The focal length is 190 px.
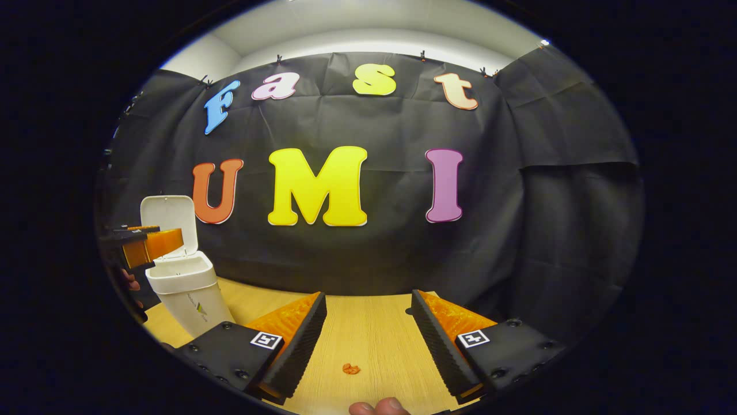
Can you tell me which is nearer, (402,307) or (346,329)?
(346,329)

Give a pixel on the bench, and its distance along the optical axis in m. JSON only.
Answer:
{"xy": [368, 328], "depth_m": 0.494}

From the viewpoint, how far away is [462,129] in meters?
0.65

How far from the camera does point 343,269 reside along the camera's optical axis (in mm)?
656

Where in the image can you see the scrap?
(350, 369)

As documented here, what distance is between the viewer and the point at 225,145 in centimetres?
55.0

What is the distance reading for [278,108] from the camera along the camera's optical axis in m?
0.58

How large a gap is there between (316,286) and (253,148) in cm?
68.1

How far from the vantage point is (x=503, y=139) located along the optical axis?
647 mm

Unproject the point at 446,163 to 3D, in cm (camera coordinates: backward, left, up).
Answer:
(-63.1, -29.0, 21.5)

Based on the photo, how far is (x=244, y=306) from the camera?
49.7 centimetres

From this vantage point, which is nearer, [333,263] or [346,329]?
[346,329]

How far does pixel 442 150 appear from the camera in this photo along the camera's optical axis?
62.8cm

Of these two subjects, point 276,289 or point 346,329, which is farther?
point 276,289

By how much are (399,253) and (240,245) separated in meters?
0.63

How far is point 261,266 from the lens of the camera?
62.3cm

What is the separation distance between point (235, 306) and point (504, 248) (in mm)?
1174

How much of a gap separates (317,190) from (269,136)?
33.7cm

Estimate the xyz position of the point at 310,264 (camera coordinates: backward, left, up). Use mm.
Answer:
(-639, 224, -215)
